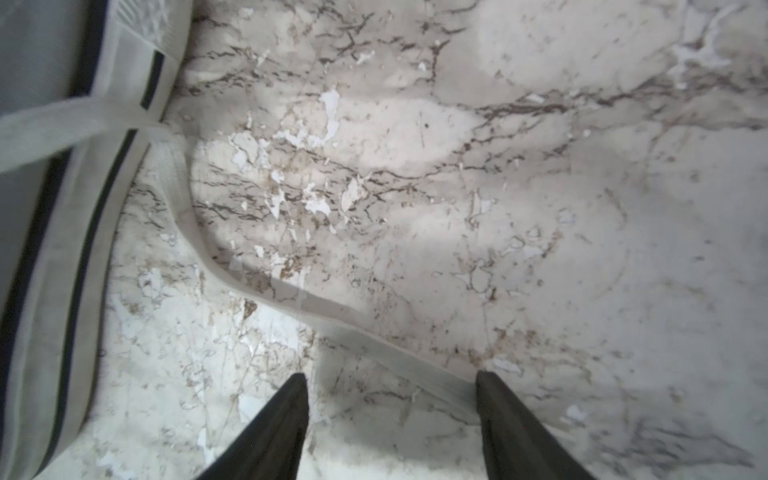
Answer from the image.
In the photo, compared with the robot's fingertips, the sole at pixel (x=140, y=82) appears higher.
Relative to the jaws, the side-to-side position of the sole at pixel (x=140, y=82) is 8.6 cm left.
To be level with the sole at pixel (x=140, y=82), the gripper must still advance 4.2 cm.
